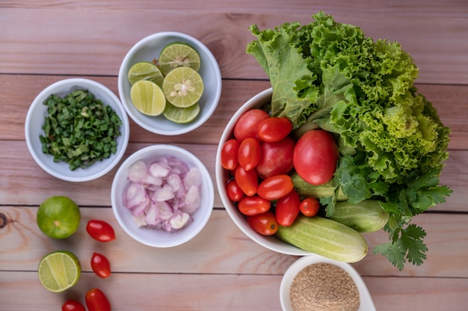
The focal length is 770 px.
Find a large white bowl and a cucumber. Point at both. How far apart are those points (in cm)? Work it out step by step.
Large white bowl: pixel (226, 176), depth ≈ 81.6 cm
Cucumber: pixel (325, 238), depth ≈ 76.7 cm
Offset across the image ≈ 11.7 cm
Depth offset = 81.6 - 76.7 = 4.9 cm
Straight-line distance = √(offset across the image² + depth offset²) = √(11.7² + 4.9²) = 12.7 cm
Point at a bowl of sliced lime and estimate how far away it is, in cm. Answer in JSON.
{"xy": [170, 83], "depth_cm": 85.0}
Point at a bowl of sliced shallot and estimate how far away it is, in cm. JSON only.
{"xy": [162, 196], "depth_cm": 85.6}
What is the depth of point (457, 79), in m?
0.89
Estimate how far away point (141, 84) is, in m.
0.84
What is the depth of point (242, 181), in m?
0.78
